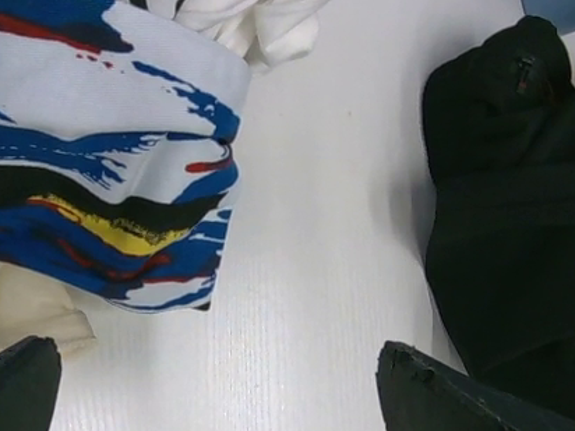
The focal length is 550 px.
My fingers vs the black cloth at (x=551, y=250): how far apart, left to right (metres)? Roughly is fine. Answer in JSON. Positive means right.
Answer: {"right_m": 0.20}
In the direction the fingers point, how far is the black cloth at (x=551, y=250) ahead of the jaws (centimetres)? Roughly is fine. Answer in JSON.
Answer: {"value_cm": 15}
